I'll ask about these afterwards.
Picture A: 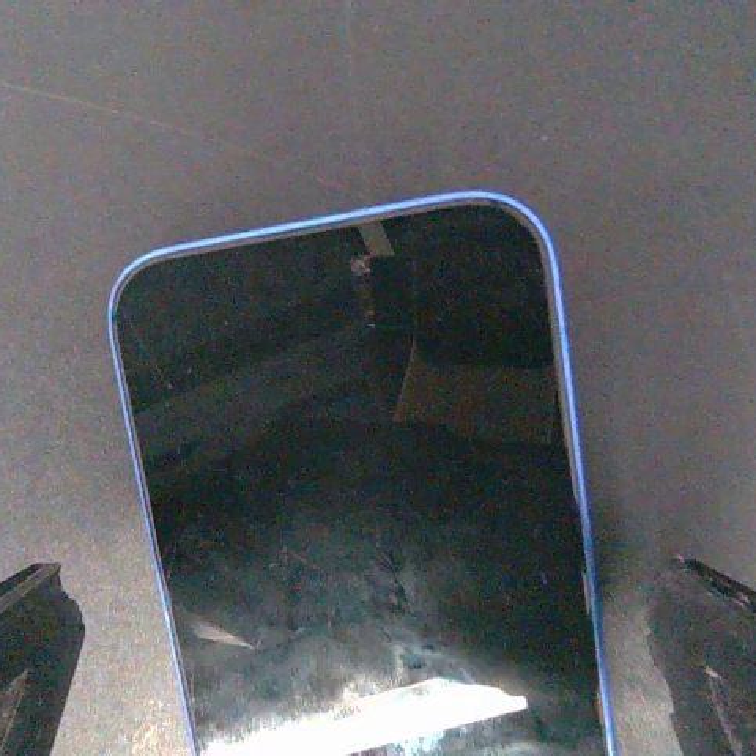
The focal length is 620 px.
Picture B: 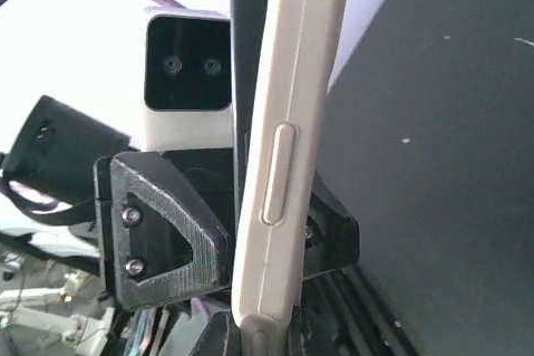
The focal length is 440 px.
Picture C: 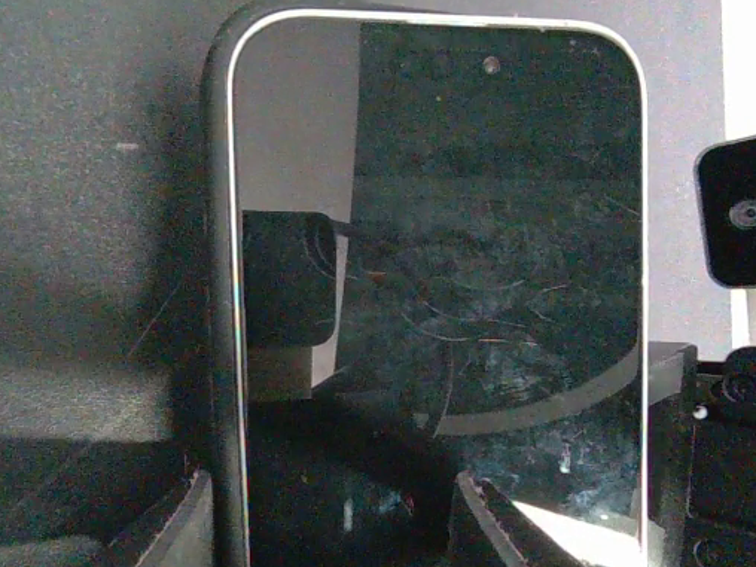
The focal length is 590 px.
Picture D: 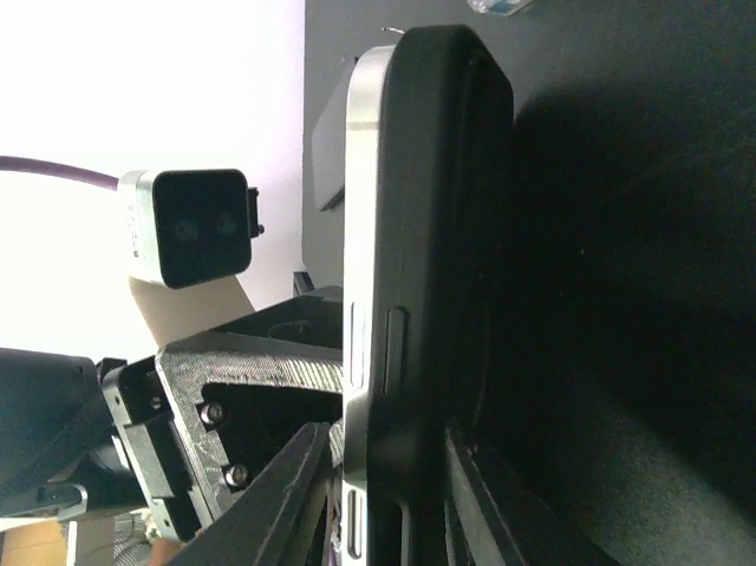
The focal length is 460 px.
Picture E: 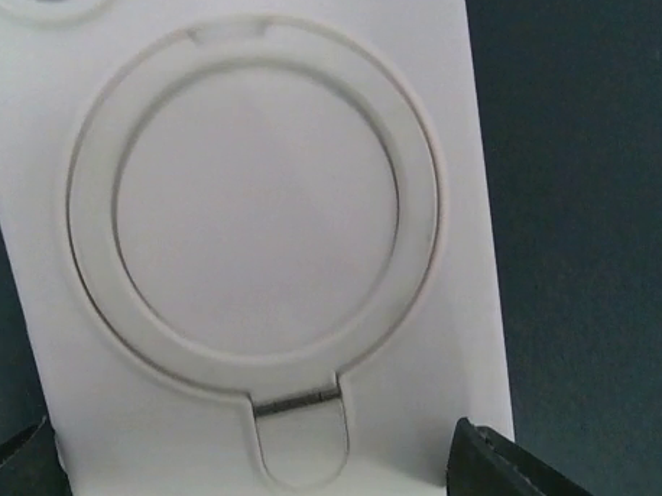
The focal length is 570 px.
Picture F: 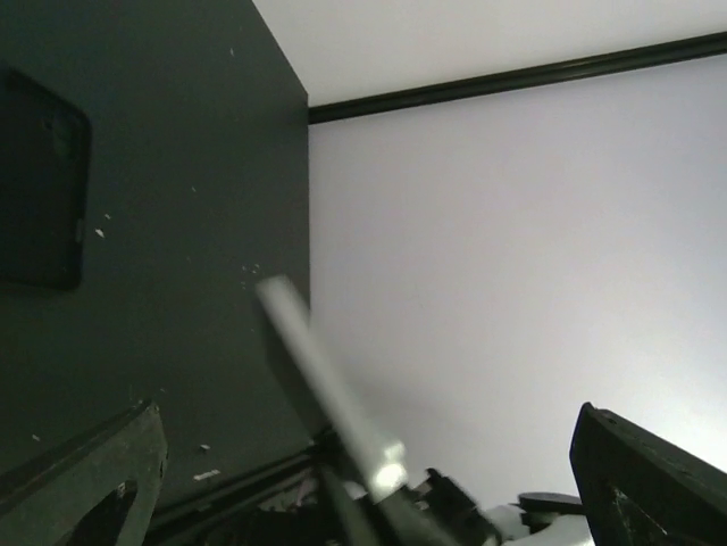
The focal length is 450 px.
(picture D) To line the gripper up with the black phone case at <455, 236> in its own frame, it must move 44 millimetres up.
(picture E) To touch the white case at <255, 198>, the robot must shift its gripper 1 millimetre left, 41 millimetres up and 13 millimetres forward.
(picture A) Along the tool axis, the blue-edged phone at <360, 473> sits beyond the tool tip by 9 millimetres.
